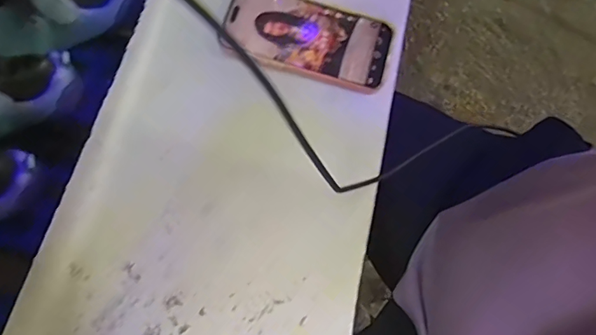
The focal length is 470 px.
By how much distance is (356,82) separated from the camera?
447 mm

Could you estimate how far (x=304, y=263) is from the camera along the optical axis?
409 mm

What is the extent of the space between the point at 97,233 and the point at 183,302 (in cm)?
9.7

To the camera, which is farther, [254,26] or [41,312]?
[254,26]

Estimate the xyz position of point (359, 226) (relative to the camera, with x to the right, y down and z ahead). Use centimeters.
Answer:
(5.3, 5.2, 42.3)

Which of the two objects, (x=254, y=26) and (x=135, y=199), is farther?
(x=254, y=26)

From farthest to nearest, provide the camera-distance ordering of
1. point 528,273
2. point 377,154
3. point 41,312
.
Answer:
point 377,154
point 41,312
point 528,273

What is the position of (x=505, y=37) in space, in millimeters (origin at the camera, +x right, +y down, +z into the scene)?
(669, -423, 1555)

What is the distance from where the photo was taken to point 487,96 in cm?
144.6

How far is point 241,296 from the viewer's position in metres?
0.395

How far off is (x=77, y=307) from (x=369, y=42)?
1.161ft

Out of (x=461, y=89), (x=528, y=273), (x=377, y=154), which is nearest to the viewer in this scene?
(x=528, y=273)

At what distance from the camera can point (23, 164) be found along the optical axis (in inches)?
16.72

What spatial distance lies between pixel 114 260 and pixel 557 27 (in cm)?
169.1

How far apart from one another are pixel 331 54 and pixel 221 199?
176 mm

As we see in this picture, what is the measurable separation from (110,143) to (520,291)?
0.352 m

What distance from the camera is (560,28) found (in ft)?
5.311

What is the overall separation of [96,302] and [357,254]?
0.223 metres

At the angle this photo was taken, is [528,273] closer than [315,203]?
Yes

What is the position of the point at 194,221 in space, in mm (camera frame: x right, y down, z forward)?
(-91, 47, 409)

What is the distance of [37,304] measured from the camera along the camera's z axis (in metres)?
0.378

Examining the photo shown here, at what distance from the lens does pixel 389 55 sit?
47.0 cm

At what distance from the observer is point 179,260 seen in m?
0.401
